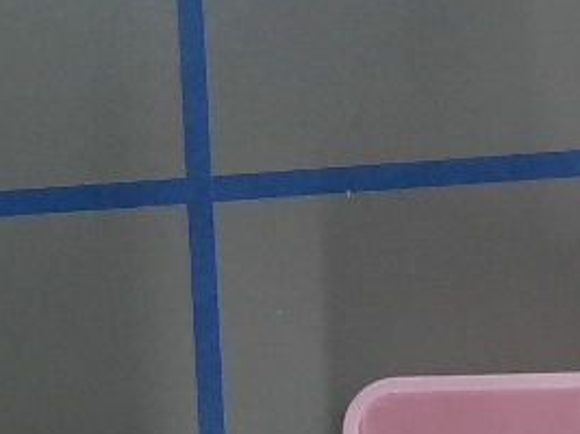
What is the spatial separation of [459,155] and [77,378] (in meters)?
0.169

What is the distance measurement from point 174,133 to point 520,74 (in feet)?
0.434

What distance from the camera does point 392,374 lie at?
378 millimetres

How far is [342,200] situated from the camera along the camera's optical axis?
38.6 cm

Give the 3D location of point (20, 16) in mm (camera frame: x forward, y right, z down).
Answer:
(395, -105, -78)

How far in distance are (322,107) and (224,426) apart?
0.127 meters

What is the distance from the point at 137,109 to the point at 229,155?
4.0cm

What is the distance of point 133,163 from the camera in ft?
1.274

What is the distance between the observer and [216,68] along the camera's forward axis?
15.43 inches

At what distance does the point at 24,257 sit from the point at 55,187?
0.097 feet

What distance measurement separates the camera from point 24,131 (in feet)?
1.280

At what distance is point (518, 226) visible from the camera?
0.384 m

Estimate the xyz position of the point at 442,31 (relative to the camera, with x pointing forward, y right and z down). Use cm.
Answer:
(39.2, 5.7, -7.0)

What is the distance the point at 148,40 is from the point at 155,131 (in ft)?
0.117

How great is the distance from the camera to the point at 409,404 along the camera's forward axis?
374mm

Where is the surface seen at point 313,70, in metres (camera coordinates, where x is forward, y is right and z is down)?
(0.391, 0.009, -0.056)

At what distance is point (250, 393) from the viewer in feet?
1.240

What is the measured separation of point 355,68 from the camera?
391 mm
